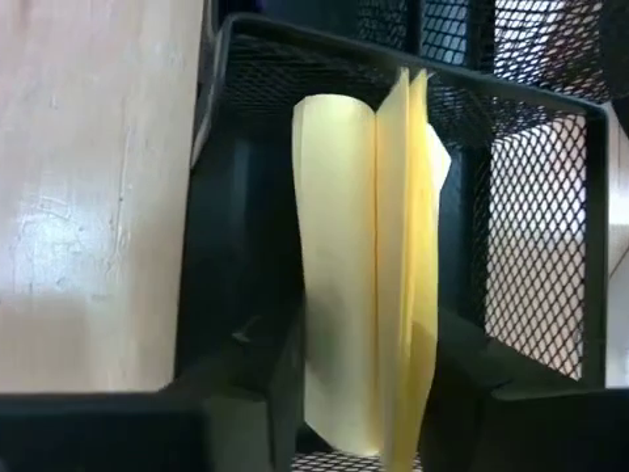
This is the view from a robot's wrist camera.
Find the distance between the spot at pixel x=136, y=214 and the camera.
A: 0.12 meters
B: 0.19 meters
A: 0.12 meters

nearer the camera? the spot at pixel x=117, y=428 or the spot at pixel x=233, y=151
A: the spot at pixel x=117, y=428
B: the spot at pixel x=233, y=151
A: the spot at pixel x=117, y=428

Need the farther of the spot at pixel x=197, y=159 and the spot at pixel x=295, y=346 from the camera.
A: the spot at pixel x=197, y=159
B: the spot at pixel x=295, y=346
A: the spot at pixel x=197, y=159

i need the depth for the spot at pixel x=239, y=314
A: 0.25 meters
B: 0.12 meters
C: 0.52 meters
B: 0.12 meters

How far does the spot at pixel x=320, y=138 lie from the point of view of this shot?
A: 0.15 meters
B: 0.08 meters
B: 0.08 meters

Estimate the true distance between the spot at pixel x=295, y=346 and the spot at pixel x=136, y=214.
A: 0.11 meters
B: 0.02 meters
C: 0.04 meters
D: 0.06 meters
D: 0.06 meters

